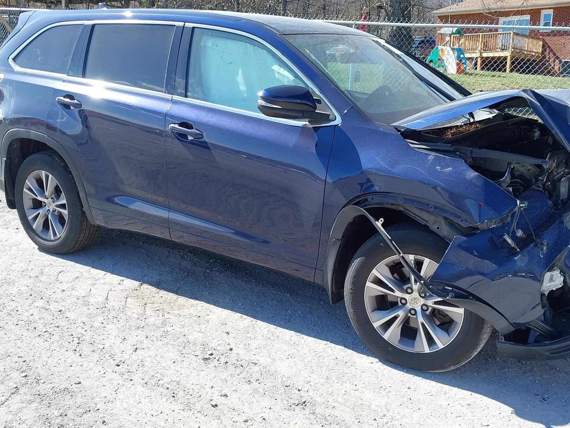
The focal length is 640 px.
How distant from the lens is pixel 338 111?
3707mm

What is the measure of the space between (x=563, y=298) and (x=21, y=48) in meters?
4.56

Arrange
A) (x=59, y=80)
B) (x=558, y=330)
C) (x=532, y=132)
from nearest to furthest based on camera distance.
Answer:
1. (x=558, y=330)
2. (x=532, y=132)
3. (x=59, y=80)

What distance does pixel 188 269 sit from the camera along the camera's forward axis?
503 cm

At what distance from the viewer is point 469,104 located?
3344 millimetres

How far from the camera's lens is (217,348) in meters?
3.86

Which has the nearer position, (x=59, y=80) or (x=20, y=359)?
(x=20, y=359)

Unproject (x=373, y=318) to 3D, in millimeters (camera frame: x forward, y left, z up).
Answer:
(3608, -506, -594)

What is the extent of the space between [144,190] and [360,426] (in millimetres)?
2270

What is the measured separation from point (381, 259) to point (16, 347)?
7.19ft

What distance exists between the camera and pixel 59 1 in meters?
18.6

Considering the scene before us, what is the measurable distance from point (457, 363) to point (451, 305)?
1.08 feet

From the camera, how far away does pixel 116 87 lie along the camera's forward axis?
4.65 metres

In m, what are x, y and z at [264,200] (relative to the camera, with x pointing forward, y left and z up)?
(3.92, 0.13, 0.08)

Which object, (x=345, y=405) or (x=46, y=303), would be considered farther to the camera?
(x=46, y=303)

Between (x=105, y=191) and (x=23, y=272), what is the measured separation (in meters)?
0.92

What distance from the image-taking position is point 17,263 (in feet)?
16.7

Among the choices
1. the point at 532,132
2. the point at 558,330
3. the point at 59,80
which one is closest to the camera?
the point at 558,330

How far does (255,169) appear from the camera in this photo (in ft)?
12.8

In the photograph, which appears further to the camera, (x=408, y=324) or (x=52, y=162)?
(x=52, y=162)

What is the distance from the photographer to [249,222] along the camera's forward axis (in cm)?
403

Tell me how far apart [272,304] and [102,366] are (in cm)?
126

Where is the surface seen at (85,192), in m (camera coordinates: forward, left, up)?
(4.86, 1.49, 0.16)
